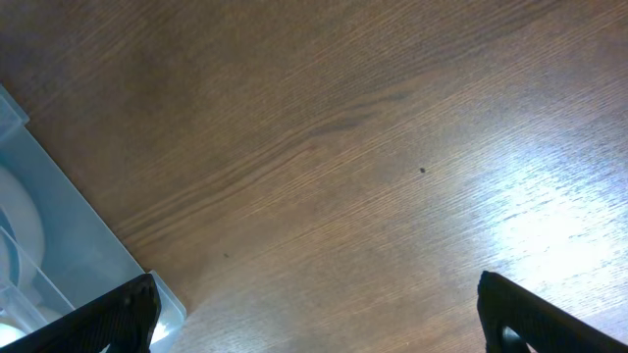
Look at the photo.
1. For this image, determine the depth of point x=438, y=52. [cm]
27.6 cm.
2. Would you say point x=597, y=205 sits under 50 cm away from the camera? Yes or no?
Yes.
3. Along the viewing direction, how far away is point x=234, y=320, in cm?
36.7 cm.
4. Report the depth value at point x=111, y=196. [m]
0.345 m.
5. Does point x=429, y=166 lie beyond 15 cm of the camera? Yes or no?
Yes.
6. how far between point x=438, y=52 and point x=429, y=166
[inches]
4.0 in.
